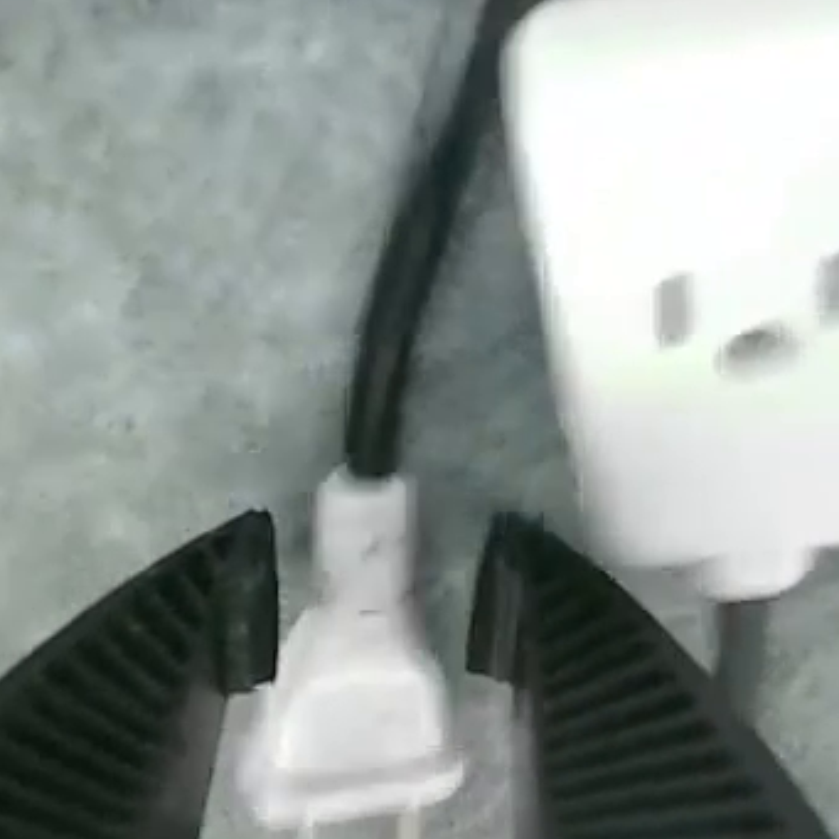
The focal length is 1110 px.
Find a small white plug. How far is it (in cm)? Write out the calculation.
Position in the image: (350, 744)
Endpoints: (263, 697), (437, 664)
Apparent span = √((437 - 263)² + (697 - 664)²) = 177 px
Real span ≈ 1.9 cm
Depth = focal length · real span / apparent span = 1110 · 1.9 / 177 = 11.9 cm
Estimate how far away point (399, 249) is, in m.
0.10
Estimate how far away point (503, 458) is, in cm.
11.7
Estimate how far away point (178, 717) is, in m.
0.10
